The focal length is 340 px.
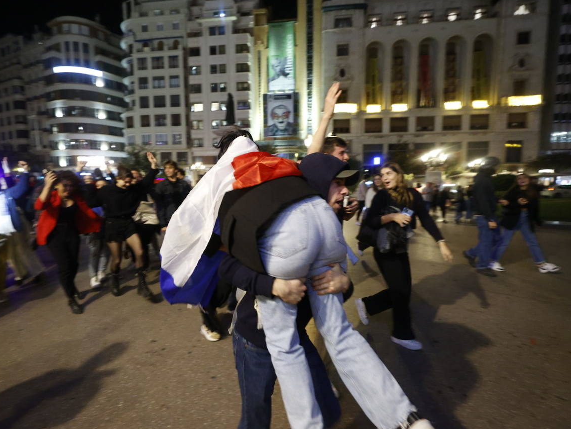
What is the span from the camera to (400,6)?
47.5m

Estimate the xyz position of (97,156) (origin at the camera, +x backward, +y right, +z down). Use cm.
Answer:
(-5654, -3233, -989)

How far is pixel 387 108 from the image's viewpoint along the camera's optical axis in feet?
155

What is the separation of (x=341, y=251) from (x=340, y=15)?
53.8 meters

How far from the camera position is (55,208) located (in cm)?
437

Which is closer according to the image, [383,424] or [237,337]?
[383,424]

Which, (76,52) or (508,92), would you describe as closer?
(508,92)

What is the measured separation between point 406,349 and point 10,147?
79655 mm

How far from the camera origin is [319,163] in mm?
1594

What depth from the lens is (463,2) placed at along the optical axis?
154ft

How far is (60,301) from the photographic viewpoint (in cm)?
486

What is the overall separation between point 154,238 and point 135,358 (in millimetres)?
3734

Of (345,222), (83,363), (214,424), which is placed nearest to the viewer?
(214,424)

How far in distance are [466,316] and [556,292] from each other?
6.56ft

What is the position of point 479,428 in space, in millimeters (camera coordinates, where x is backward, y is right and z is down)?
(-2327, 1313, 1449)

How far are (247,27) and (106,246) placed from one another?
55527 millimetres

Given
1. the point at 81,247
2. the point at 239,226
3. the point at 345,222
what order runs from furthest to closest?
the point at 345,222
the point at 81,247
the point at 239,226

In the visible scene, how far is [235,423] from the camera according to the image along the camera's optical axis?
2344 mm

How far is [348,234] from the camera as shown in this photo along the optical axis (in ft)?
34.1

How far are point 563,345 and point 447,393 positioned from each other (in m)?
1.71

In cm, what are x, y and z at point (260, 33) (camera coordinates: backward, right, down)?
(-5410, -410, -2920)

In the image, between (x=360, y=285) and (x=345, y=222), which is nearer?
(x=360, y=285)

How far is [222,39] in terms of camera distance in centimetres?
5160
